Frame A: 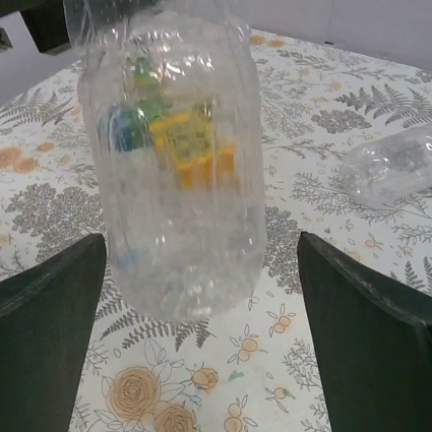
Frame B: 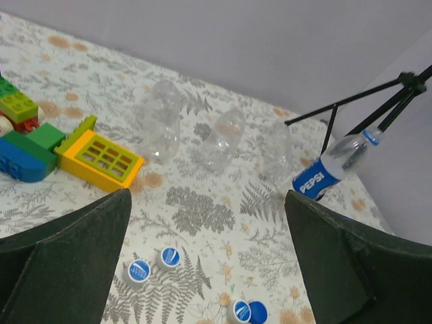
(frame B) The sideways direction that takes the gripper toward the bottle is right.
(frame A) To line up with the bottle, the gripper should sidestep right.
